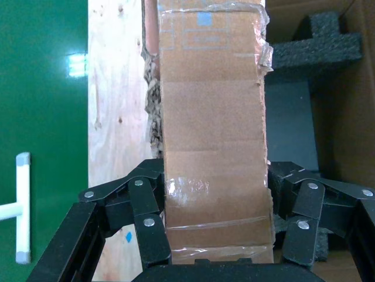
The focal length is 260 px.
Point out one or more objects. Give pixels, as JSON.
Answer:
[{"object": "taped box", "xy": [212, 136]}]

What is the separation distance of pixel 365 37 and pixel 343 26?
0.048 metres

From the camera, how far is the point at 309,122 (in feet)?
1.633

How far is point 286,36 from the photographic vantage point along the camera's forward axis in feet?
1.399

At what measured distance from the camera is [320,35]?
354mm

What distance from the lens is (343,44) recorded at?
0.345m

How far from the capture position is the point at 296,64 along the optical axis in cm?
35.4

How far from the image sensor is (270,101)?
510 mm

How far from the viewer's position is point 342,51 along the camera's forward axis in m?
0.345

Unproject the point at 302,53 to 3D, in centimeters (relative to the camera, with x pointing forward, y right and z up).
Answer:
(35.2, 16.0, 12.2)

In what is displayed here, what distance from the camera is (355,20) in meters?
0.348

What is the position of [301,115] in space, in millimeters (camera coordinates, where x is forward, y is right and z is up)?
(500, 226, 52)
